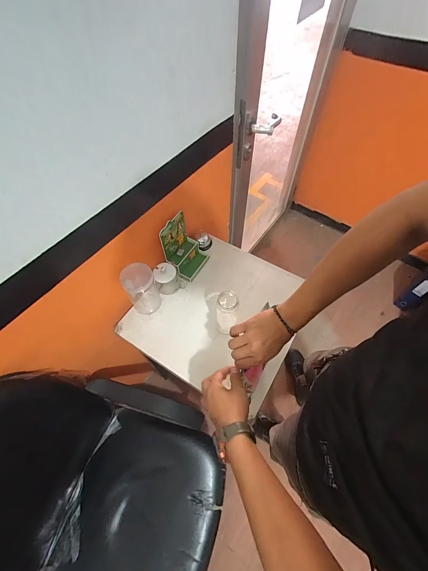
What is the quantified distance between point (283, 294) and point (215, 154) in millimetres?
521

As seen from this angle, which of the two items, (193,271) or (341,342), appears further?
(341,342)

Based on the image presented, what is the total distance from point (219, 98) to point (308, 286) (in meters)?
0.68

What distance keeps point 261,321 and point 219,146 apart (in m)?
0.64

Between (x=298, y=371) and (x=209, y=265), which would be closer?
(x=209, y=265)

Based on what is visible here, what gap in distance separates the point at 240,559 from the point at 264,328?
1180 mm

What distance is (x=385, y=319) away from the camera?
5.172 ft

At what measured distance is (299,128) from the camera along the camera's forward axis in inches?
63.11

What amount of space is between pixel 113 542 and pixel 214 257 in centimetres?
92.2

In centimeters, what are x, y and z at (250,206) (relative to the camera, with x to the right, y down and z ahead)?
(28.3, -61.0, 199.9)

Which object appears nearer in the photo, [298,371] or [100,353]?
[100,353]

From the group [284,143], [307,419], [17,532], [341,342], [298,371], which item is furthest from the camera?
[284,143]

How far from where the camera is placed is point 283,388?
1.38 m

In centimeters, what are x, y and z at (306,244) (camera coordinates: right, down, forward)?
(65.5, -29.2, 184.4)

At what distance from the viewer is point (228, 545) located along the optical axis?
3.541 ft

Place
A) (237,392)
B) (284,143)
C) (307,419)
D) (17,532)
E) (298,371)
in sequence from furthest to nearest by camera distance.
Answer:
(284,143) > (298,371) > (17,532) > (237,392) > (307,419)

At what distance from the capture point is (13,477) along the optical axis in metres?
0.73

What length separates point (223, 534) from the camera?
3.609 feet

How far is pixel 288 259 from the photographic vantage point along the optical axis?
71.30 inches

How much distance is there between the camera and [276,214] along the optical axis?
6.127 feet

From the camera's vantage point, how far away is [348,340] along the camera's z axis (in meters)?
1.55

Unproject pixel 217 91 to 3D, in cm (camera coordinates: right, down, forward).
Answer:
(1.1, -56.9, 76.6)

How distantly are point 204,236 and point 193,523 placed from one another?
919mm
